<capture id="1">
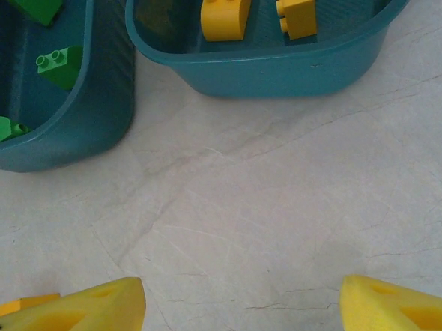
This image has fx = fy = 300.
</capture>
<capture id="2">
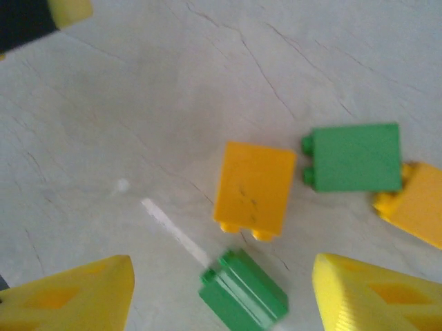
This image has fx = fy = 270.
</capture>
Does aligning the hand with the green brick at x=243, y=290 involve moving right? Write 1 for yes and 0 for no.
1
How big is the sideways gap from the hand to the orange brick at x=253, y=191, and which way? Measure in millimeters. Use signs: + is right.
+14
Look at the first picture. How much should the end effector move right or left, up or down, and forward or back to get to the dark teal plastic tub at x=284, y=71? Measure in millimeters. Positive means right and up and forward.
(+25, +55, +102)
